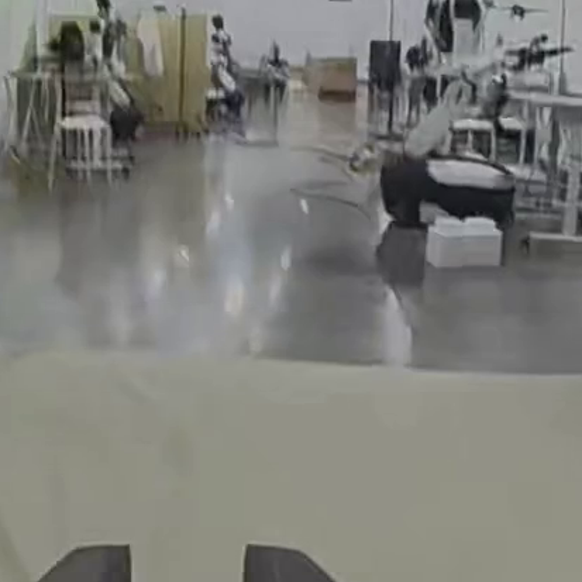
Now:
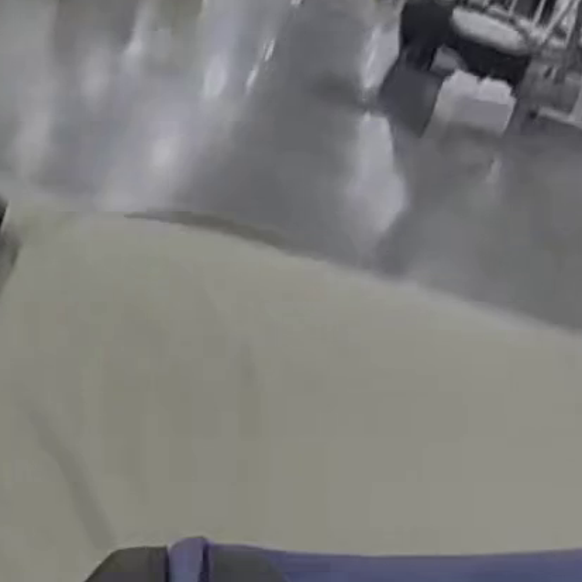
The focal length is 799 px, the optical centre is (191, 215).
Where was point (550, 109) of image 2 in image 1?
[542, 233]
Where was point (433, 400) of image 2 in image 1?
[372, 444]
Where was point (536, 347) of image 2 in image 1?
[487, 390]
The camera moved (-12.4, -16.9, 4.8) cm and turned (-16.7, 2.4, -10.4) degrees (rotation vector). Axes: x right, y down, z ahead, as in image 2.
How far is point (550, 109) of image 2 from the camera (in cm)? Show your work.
Same point in image 1: (542, 233)
Lens distortion: too large to triangulate
Estimated depth ≈ 372.4 cm
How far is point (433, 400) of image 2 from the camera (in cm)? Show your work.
Same point in image 1: (372, 444)
Lens distortion: too large to triangulate
Estimated depth ≈ 80.1 cm
